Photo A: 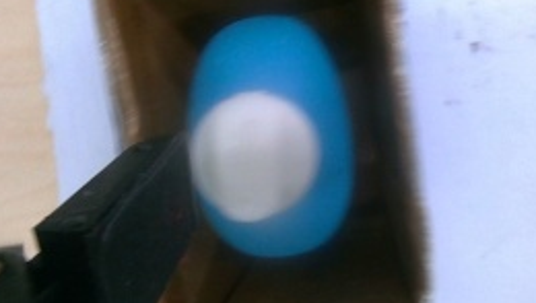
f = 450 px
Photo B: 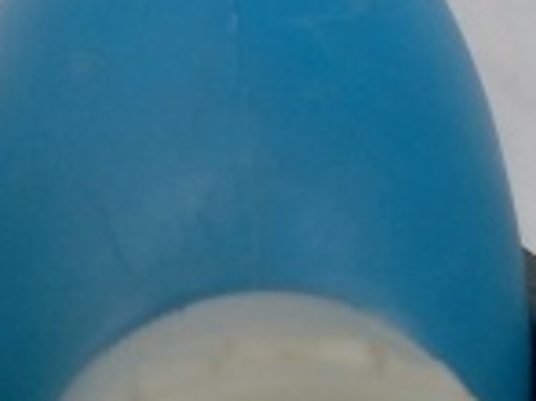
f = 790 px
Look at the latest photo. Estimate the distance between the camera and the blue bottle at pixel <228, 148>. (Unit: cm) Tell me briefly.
Roughly 7.5 cm from the viewpoint.
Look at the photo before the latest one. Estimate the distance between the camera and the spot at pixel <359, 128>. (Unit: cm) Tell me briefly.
The spot at pixel <359, 128> sits about 27.3 cm away.
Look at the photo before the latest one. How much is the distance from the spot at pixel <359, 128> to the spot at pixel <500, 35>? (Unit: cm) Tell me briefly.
My estimate is 11.1 cm.
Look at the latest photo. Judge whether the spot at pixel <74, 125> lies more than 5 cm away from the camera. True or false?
True.
